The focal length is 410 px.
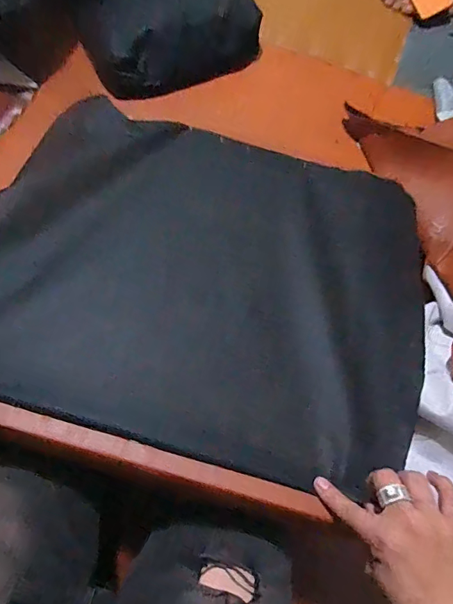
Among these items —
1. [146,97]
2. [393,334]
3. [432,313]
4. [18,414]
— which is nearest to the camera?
[18,414]

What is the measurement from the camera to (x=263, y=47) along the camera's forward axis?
0.961m

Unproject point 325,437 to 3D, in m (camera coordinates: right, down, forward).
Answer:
(0.106, 0.151, 0.447)

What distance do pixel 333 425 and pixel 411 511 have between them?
11.2 cm

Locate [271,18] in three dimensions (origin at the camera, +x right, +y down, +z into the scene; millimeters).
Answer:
(94, -624, 980)

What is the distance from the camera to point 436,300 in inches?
29.93

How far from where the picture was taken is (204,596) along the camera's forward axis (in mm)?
422

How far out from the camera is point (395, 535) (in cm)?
35.6

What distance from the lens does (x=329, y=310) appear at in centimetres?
53.5

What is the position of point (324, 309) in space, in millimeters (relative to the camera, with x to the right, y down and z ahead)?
(122, 13, 534)

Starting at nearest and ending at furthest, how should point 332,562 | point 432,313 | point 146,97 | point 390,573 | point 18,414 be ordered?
point 390,573, point 18,414, point 332,562, point 432,313, point 146,97

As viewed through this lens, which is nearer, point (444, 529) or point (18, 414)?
point (444, 529)

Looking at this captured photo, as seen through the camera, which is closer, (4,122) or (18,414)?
(18,414)

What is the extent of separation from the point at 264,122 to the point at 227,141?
0.283 meters

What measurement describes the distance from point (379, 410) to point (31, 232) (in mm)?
469

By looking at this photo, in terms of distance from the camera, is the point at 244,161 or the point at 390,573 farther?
the point at 244,161

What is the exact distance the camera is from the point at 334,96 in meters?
0.940

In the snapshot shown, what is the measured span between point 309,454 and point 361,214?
1.248ft

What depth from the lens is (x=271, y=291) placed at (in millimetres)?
543

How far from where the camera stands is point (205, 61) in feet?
3.014

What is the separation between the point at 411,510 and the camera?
36.8 cm

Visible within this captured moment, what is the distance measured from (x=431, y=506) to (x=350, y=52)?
3.141 feet

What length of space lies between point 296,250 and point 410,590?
1.336ft
